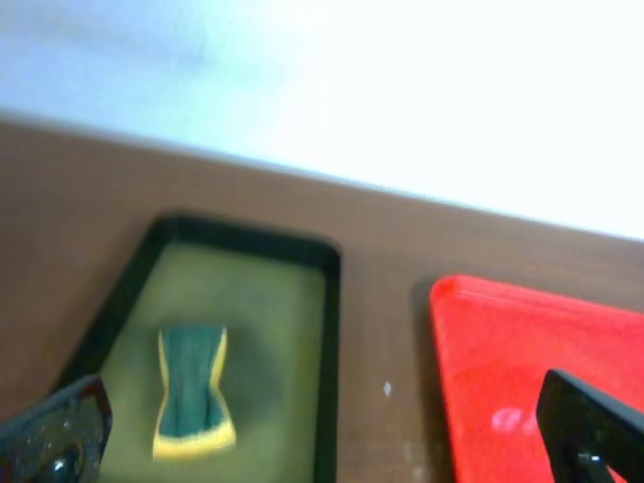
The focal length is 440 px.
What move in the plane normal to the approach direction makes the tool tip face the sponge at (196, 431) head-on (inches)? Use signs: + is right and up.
(-3.4, -6.5)
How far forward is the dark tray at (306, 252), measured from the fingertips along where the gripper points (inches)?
13.3
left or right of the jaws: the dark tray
left
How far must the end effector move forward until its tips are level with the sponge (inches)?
5.1
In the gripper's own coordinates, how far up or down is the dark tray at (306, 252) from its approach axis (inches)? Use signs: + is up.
-5.5
